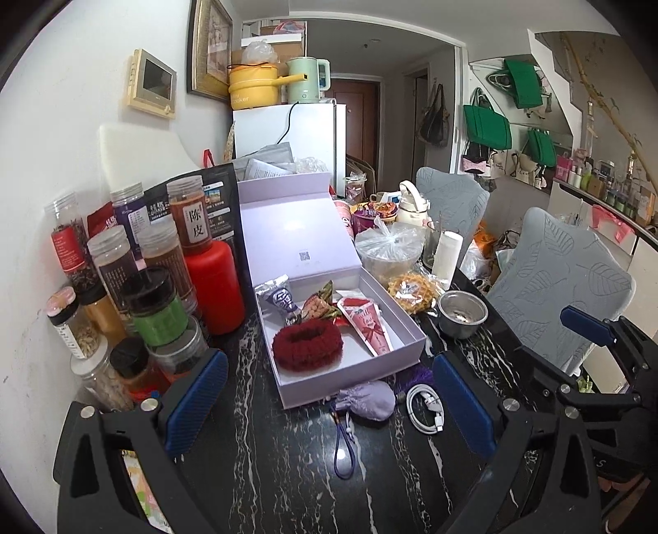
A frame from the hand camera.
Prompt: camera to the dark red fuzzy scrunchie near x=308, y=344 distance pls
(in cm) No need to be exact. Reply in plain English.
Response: Depth: 35 centimetres.

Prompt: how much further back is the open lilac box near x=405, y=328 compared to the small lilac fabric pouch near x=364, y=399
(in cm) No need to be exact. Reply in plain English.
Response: Roughly 11 centimetres farther from the camera.

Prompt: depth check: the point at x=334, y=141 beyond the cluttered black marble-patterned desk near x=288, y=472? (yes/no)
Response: yes

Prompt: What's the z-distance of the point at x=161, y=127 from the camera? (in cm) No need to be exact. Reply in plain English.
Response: 46 centimetres.

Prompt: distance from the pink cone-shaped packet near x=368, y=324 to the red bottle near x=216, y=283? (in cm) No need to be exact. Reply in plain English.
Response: 25 centimetres

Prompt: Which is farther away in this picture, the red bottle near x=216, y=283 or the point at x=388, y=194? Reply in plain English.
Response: The point at x=388, y=194 is further away.

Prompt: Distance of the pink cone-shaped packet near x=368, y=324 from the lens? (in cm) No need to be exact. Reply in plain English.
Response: Around 41 centimetres.

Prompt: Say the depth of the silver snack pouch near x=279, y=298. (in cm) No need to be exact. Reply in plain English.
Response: 42 centimetres from the camera.

